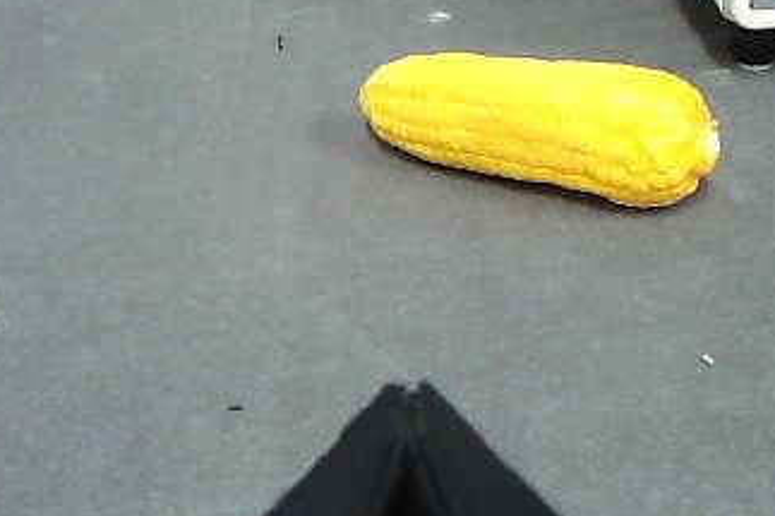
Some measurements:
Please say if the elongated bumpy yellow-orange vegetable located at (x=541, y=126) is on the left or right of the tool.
To center on the elongated bumpy yellow-orange vegetable located at (x=541, y=126), the arm must translate right.
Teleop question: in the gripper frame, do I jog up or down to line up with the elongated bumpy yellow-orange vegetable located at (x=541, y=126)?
In the end effector's frame, pointing straight at the elongated bumpy yellow-orange vegetable located at (x=541, y=126) requires the gripper to move down.
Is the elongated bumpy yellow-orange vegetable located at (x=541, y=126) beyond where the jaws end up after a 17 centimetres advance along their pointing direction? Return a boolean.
true
